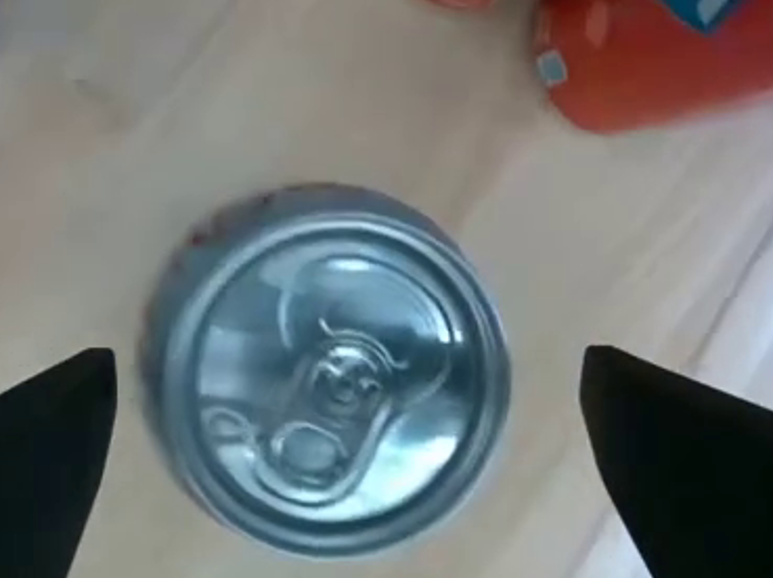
To line the tool tip up with the silver can, do you move up or down in the image?
Options: up | down
=> down
How much further along its pointing direction must the tool tip go to reach the level of the silver can?
Options: 66 millimeters | 47 millimeters
=> 66 millimeters
Which direction and how far sideways to align the fingertips with the silver can?
=> left 3 millimeters
